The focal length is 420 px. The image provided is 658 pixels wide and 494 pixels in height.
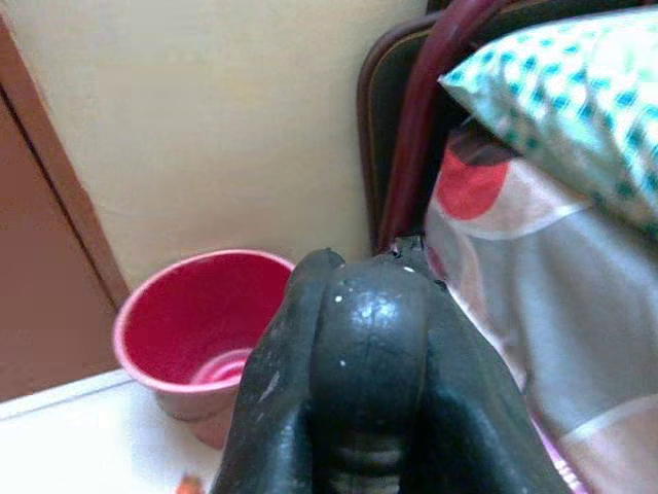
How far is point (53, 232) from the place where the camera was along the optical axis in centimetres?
62.8

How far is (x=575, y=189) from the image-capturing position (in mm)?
405

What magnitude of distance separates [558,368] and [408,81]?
1.231 ft

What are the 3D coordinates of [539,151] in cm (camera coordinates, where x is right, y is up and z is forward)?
(21.4, 9.0, 42.8)

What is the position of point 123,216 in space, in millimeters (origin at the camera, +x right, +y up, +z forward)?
(-321, 36, 649)

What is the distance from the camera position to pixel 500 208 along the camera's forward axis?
1.543 feet

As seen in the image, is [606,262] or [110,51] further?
[110,51]

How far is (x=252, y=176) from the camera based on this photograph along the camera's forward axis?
668mm

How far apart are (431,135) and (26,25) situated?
1.607 feet

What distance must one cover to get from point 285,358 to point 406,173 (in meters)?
0.56

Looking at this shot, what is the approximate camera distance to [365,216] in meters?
0.80

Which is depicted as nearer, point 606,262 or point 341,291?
point 341,291

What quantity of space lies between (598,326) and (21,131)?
689 mm

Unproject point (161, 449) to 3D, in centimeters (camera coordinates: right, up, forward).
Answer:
(-30.6, -38.0, 75.5)

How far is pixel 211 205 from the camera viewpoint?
68.1cm

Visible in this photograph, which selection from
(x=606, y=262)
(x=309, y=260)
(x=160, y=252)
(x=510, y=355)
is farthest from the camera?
(x=160, y=252)

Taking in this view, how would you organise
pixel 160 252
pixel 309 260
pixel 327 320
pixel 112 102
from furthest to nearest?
pixel 160 252, pixel 112 102, pixel 309 260, pixel 327 320

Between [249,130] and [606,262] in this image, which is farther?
[249,130]

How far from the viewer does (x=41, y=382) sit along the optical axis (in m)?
0.81

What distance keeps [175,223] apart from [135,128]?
172 mm

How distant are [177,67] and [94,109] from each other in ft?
0.40

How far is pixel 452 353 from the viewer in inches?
2.43

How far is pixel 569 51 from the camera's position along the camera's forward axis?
1.320 feet
